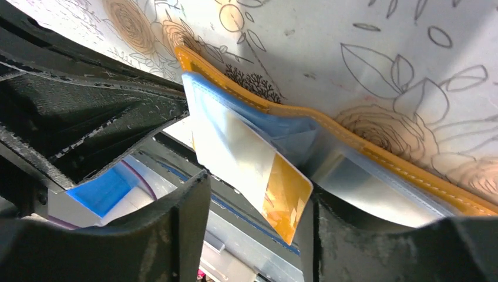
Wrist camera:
finger-to-white-and-orange card at (x=252, y=165) gap	2 centimetres
